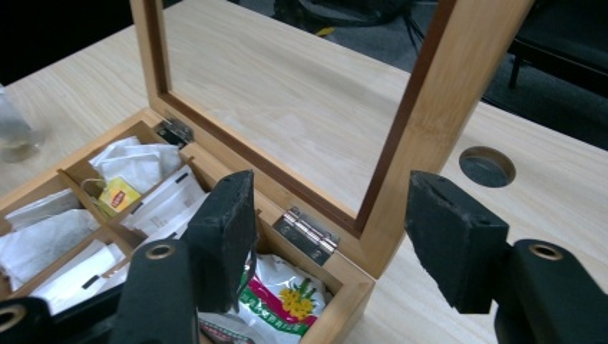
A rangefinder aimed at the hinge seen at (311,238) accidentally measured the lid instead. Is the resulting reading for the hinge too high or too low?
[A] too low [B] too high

B

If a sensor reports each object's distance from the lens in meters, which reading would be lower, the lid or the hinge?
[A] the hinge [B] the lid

A

